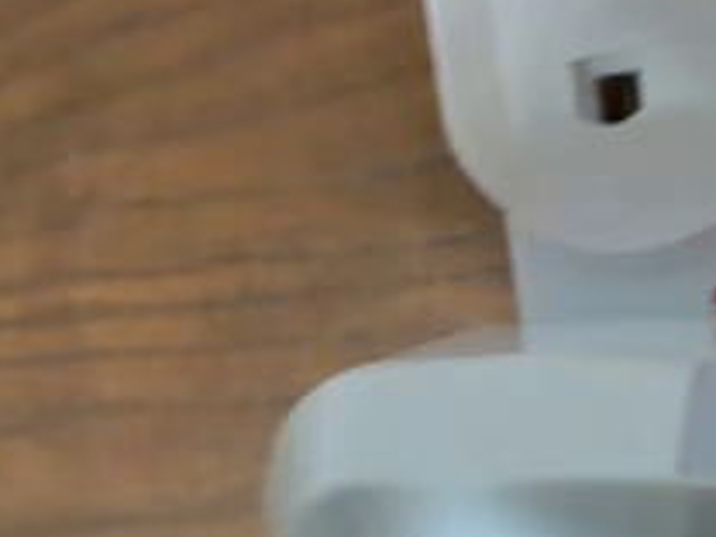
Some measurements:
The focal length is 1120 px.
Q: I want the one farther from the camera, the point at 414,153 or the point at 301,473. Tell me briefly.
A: The point at 414,153 is the more distant one.
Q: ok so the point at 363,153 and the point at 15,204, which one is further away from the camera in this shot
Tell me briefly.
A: Farther: the point at 15,204
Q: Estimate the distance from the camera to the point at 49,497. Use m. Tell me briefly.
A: Maybe 0.185 metres.
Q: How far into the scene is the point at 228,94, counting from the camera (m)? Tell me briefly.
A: About 0.156 metres from the camera.
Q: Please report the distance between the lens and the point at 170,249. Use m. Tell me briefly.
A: Approximately 0.165 metres.
